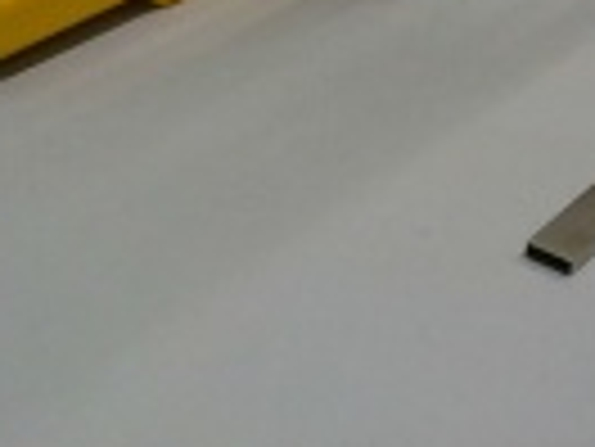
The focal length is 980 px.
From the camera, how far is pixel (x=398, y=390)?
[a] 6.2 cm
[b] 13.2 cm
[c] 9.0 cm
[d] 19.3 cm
[d]
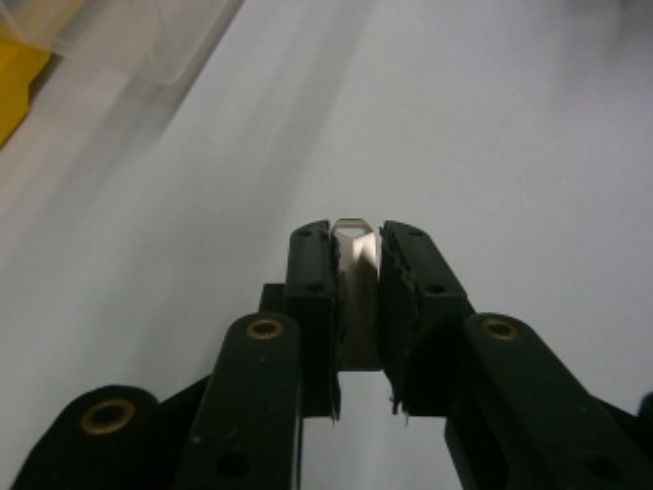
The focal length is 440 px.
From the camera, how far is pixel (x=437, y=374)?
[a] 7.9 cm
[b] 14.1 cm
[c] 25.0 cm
[a]
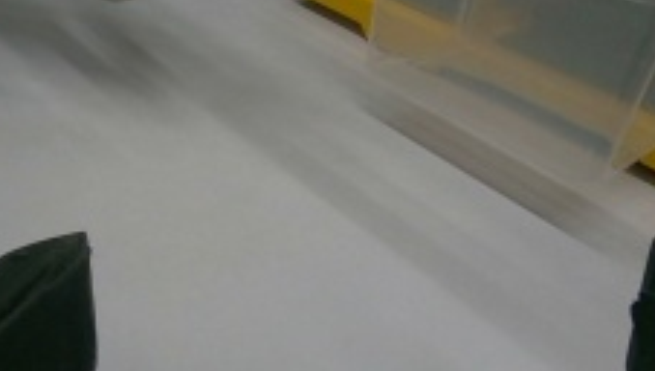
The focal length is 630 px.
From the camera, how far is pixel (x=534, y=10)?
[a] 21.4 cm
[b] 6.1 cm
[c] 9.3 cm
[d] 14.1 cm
[a]
